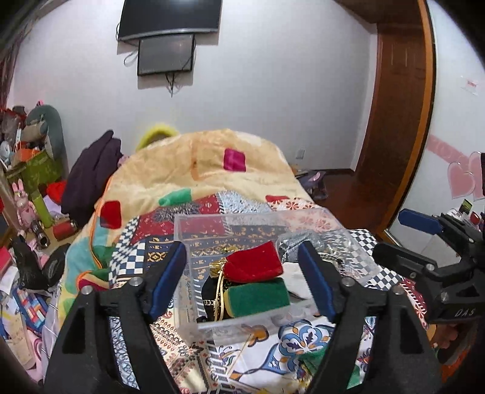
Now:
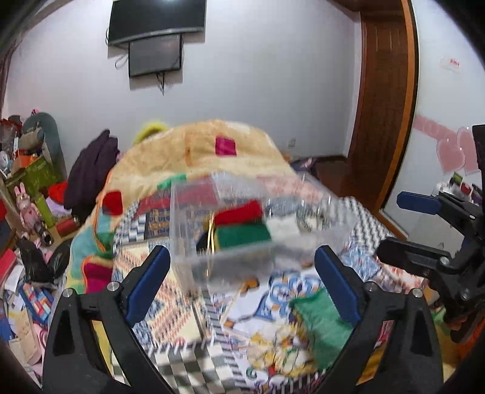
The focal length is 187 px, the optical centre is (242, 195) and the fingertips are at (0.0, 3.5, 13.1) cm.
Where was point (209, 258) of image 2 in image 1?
[218, 321]
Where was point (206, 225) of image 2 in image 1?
[214, 271]
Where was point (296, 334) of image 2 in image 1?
[303, 389]
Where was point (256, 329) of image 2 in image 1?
[262, 383]
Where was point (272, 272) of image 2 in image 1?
[282, 323]
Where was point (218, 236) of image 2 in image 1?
[229, 296]
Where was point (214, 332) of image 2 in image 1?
[220, 384]
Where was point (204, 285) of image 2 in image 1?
[210, 337]
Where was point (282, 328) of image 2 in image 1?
[289, 384]
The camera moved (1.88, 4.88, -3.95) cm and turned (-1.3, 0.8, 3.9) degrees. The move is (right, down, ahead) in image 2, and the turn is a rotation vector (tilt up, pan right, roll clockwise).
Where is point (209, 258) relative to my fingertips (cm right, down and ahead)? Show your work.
In image 1: (218, 321)
Lens distortion: too large to triangulate
Depth: about 17.2 cm
Right of the camera: about -3.2 cm
Down from the camera: about 6.0 cm
From the fingertips = (right, down, depth) - fingertips = (-3.2, 6.0, 17.2) - (0.0, 3.5, 13.1) = (-3.2, 2.5, 4.1) cm
If I closed now, would that point be between the fingertips? no
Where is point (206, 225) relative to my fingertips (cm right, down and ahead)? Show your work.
In image 1: (214, 271)
Lens distortion: too large to triangulate
Depth: about 24.8 cm
Right of the camera: about -5.0 cm
Down from the camera: about 4.0 cm
From the fingertips = (right, down, depth) - fingertips = (-5.0, 4.0, 24.8) - (0.0, 3.5, 13.1) = (-5.0, 0.5, 11.7) cm
If I closed now, would that point be between the fingertips? no
